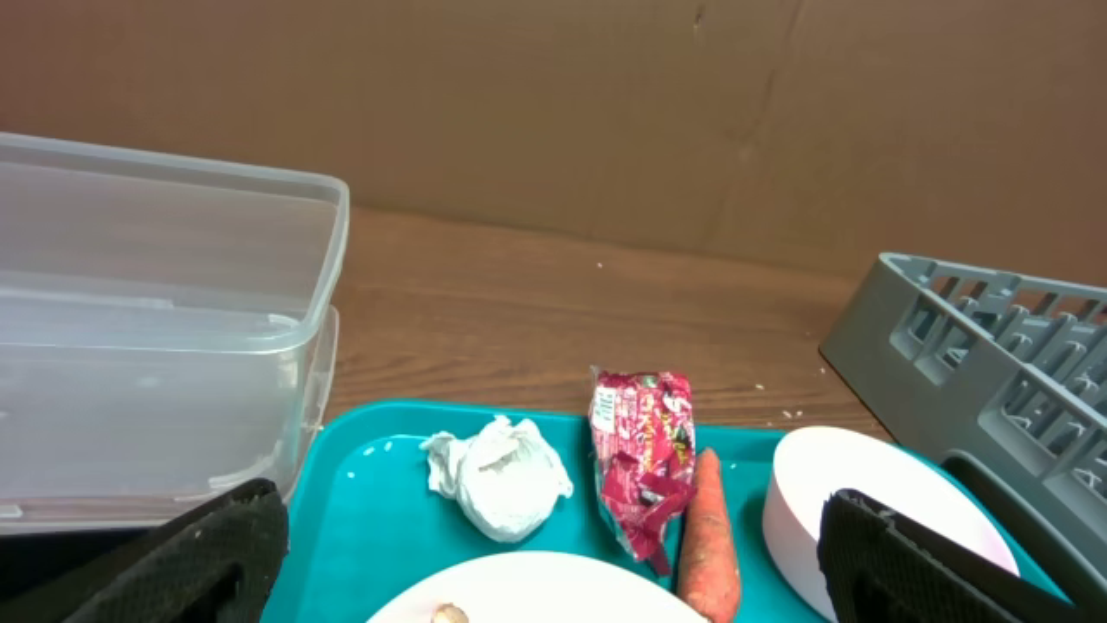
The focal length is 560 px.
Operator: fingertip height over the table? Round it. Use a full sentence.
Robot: The fingertips are 17 centimetres off the table.
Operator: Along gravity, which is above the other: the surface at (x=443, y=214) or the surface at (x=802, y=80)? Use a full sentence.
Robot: Of the surface at (x=443, y=214) and the surface at (x=802, y=80), the surface at (x=802, y=80) is higher.
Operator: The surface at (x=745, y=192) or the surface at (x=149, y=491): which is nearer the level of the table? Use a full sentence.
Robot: Of the surface at (x=745, y=192) and the surface at (x=149, y=491), the surface at (x=149, y=491) is lower.
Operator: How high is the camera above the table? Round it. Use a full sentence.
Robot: The camera is 25 centimetres above the table.
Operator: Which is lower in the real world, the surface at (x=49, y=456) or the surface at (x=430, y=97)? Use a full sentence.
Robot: The one that's lower is the surface at (x=49, y=456).
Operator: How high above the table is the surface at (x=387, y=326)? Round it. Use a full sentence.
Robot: Relative to the table, the height of the surface at (x=387, y=326) is 0 centimetres.
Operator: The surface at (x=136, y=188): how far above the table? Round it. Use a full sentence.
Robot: The surface at (x=136, y=188) is 9 centimetres above the table.
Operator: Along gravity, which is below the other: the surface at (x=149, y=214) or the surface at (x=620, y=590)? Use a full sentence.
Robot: Of the surface at (x=149, y=214) and the surface at (x=620, y=590), the surface at (x=620, y=590) is lower.
